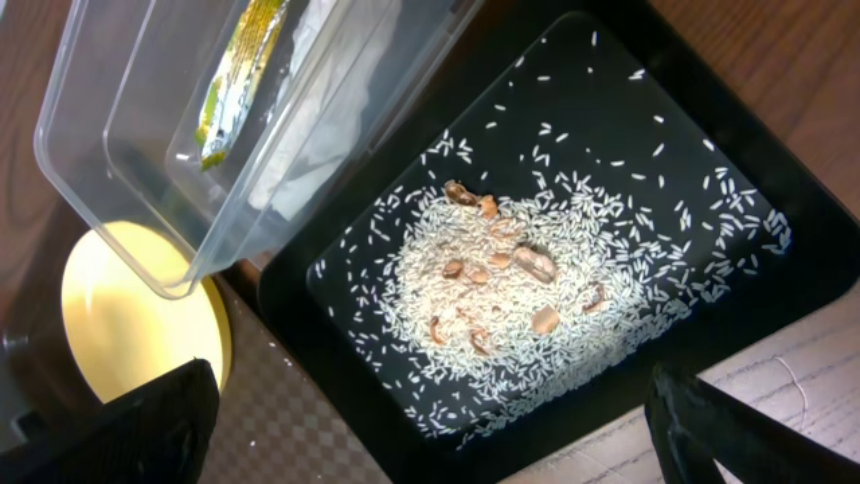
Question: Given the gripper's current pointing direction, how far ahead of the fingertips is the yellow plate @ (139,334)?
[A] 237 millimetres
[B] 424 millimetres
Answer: A

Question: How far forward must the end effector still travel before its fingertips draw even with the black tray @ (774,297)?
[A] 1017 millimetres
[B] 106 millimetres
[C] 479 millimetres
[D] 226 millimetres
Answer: B

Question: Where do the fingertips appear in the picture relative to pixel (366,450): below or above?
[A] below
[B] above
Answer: B

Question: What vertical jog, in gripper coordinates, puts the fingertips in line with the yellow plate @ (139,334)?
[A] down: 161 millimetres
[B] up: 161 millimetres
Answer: A

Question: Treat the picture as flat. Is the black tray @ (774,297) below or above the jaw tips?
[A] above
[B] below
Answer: A

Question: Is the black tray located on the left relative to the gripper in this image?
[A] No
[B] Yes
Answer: A

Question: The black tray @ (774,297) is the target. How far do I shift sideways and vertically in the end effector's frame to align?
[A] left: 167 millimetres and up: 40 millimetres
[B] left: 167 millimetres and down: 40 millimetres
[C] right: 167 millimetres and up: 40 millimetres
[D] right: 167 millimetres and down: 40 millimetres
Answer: D

